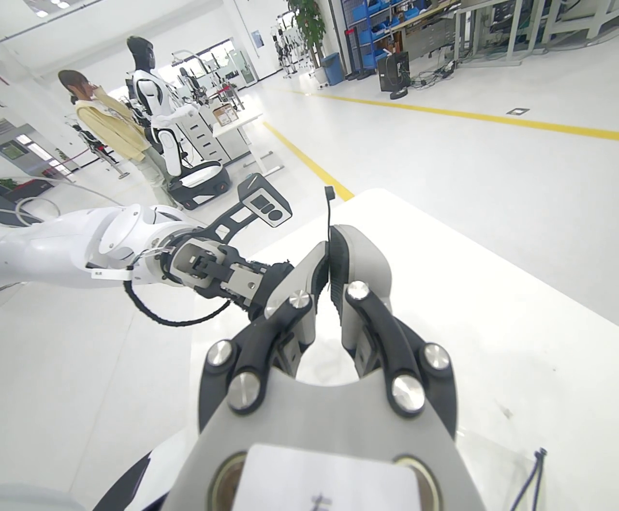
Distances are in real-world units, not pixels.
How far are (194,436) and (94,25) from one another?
7342mm

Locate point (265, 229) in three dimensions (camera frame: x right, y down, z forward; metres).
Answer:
(-0.534, -0.084, 1.836)

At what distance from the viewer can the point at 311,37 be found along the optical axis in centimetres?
425.4

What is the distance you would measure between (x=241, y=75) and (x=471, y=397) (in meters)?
6.99

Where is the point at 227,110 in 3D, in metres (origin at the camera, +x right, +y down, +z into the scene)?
(-1.150, -1.464, 2.449)

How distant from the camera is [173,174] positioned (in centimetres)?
252.3

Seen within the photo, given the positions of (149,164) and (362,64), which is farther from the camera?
(362,64)

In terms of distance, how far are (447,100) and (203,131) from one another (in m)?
2.94

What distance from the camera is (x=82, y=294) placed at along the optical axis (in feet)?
7.02

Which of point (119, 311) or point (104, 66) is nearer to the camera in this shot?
point (119, 311)

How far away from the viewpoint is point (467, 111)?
2.13 meters

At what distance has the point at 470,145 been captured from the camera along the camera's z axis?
1.75 m

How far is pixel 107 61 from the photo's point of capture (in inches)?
175.80

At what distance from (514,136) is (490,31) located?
8.062ft

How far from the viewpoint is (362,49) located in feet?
12.65

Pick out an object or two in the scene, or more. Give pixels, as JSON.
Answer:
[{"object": "black zip tie", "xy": [328, 213]}]

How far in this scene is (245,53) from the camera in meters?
5.19

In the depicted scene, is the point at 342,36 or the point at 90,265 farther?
the point at 342,36
